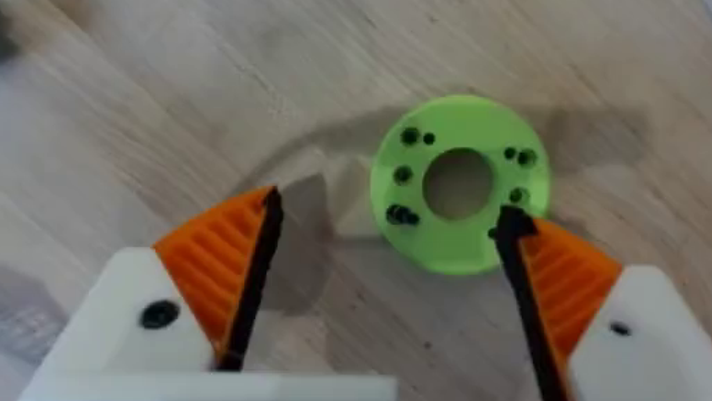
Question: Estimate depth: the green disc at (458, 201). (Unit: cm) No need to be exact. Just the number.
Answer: 26

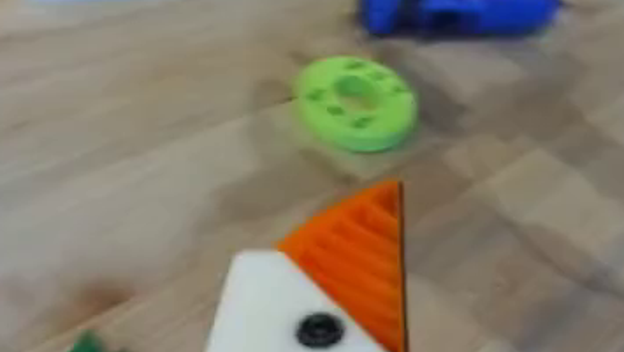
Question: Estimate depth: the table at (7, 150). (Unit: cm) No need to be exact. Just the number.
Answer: 42

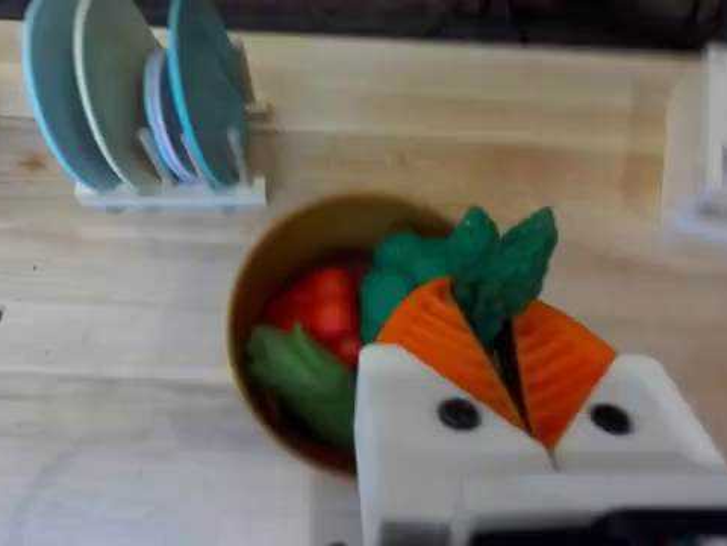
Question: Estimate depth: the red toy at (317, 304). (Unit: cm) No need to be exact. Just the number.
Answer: 29

